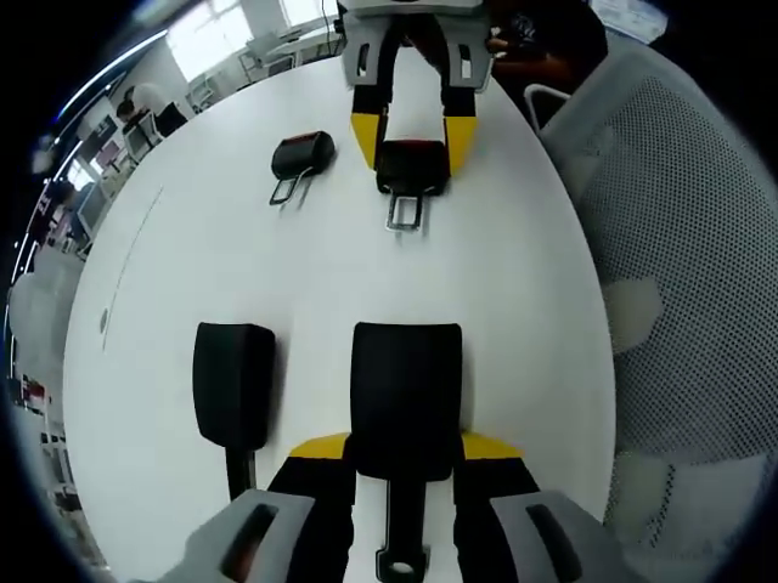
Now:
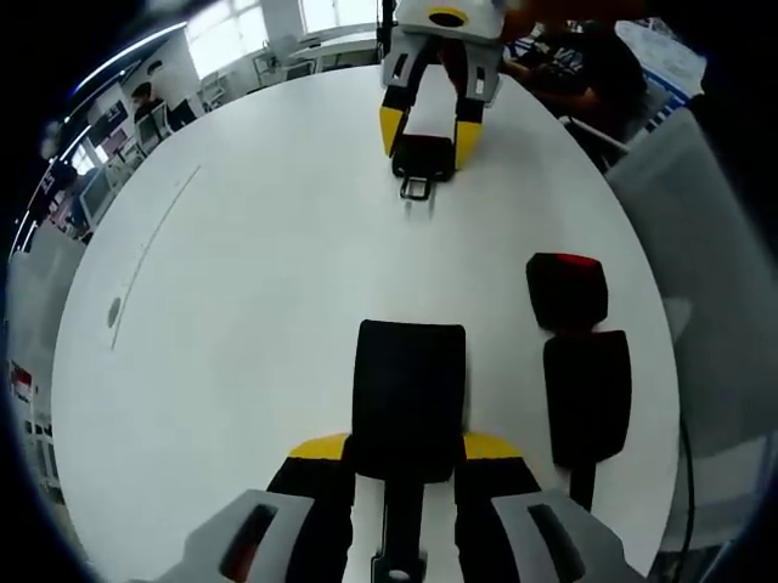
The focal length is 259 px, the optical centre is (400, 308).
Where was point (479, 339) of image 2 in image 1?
[311, 326]
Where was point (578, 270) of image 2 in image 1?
moved
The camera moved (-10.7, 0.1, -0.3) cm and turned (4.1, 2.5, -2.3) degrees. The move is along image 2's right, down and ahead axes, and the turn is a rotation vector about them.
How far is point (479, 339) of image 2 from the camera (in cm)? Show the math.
In image 1: (311, 326)
Lens distortion: small
Without the rotation = (311, 326) rotated by (-4.1, -2.5, 2.3) degrees = (296, 341)
Disparity in x = 296 - 479 = -183 px
Pixels from centre = 296 - 400 = -104 px
Depth = (focal length × move right - pixels from centre × move ahead) / disparity = (259 × (-10.7) - (-104) × (-0.3)) / (-183) = (-2771.3 - 31.2) / (-183) = -2802.5 / (-183) = 15.3 cm
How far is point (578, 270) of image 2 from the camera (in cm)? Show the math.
In image 1: it moved, so can't triangulate
Depth by eye ≈ 13.1 cm
